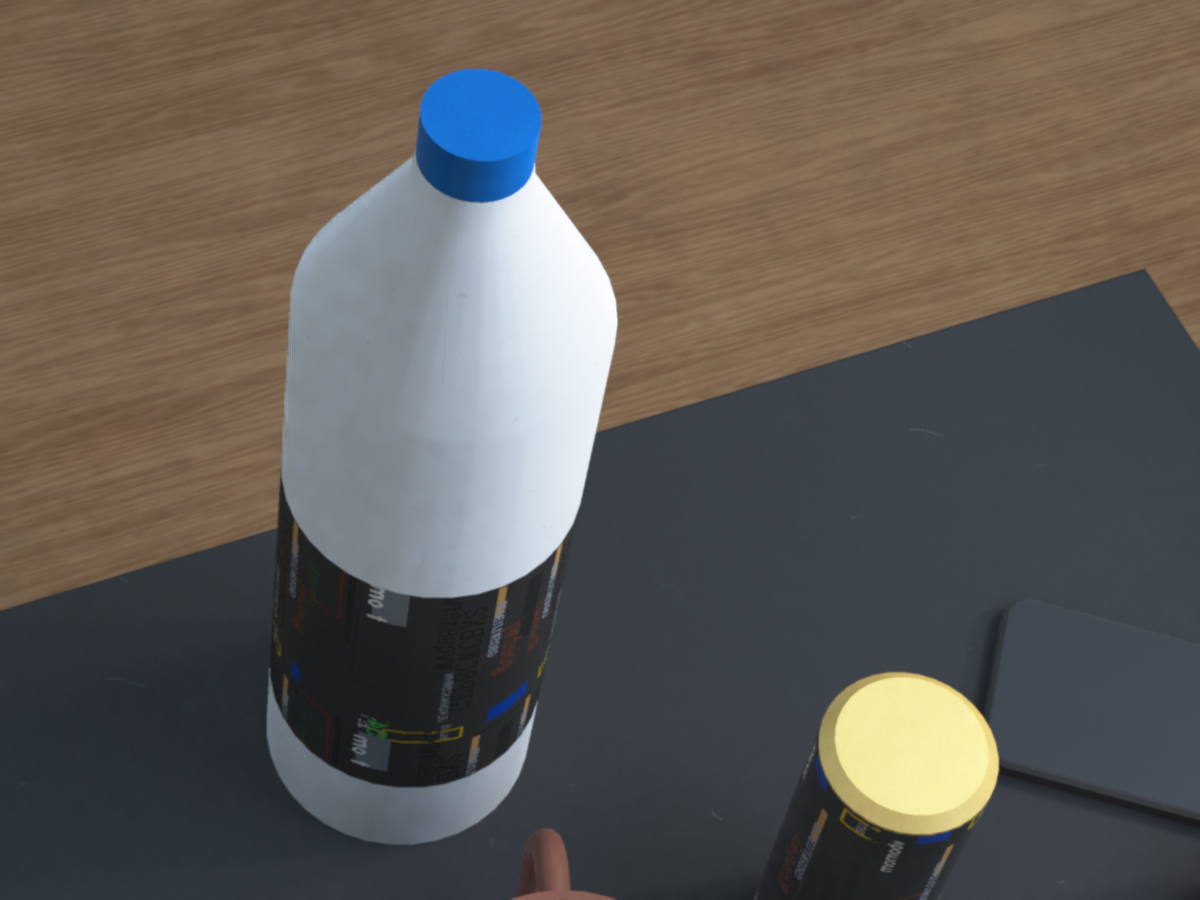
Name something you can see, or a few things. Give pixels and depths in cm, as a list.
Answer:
- bottle [431, 473]: 74.2 cm

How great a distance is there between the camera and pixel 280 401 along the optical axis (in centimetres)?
211.4

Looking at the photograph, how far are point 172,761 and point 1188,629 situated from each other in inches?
14.29

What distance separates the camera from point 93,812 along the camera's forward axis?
2.994 feet

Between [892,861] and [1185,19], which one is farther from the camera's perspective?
[1185,19]

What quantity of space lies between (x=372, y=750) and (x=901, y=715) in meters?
0.168

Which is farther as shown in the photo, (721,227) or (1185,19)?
(1185,19)

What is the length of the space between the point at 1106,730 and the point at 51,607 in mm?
364

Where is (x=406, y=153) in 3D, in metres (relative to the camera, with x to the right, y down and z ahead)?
(-0.156, -0.239, 2.267)

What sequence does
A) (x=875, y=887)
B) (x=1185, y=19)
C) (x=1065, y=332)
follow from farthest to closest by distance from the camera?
1. (x=1185, y=19)
2. (x=1065, y=332)
3. (x=875, y=887)

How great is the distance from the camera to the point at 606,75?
2.342 m

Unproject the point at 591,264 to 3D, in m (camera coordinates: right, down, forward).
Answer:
(-0.002, -0.049, 0.748)

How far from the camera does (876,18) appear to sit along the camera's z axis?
7.934 feet

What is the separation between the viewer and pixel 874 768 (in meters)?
0.804

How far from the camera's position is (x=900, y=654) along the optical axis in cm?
98.5

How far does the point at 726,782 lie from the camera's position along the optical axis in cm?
94.8

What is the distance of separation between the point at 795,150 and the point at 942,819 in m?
1.564

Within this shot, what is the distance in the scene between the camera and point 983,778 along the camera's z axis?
0.806 meters
